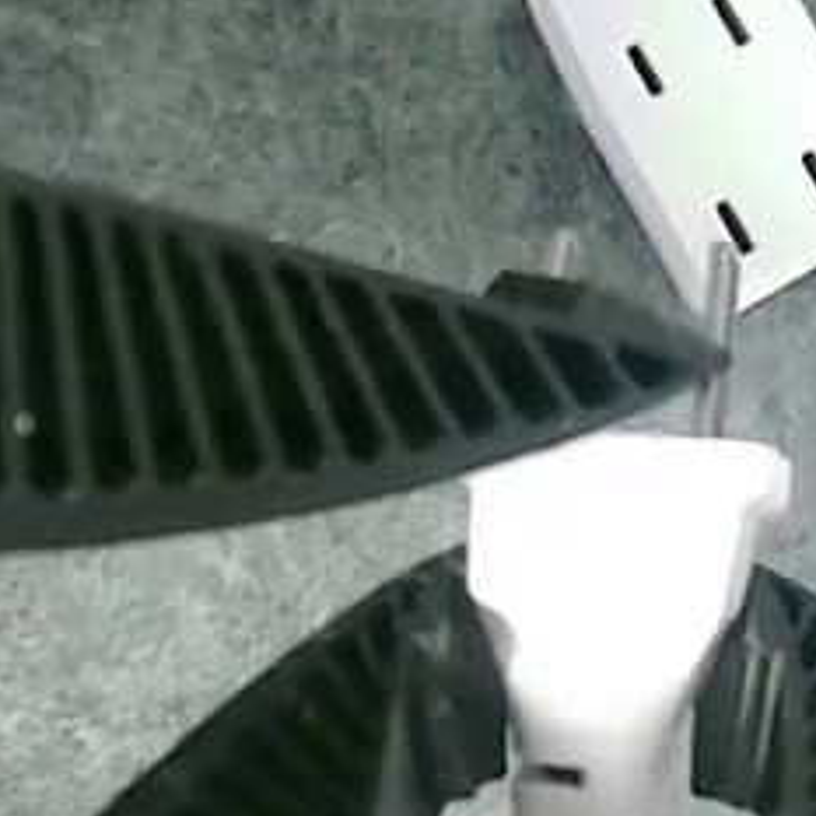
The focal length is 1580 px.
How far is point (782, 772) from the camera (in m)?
0.109
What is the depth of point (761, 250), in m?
0.201
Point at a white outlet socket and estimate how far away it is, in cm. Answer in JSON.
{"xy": [709, 117], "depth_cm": 20.0}
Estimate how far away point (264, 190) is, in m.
0.216
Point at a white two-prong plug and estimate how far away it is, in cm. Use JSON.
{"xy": [604, 558], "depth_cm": 12.5}
